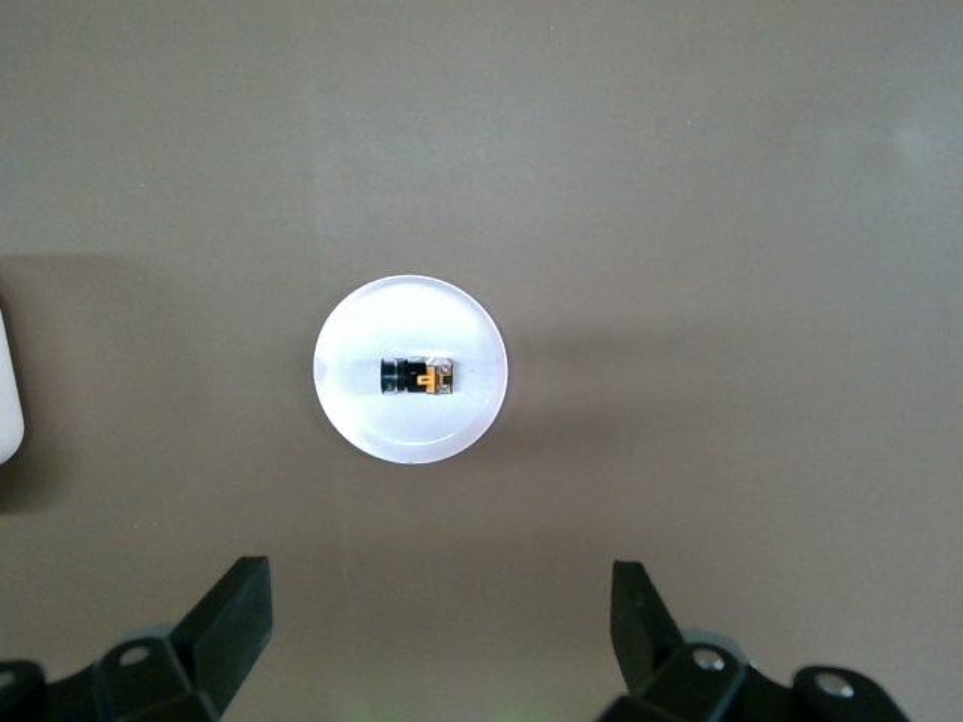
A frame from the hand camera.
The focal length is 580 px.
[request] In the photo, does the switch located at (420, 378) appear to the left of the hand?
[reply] yes
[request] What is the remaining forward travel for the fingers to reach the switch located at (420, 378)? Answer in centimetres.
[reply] 37.8 cm
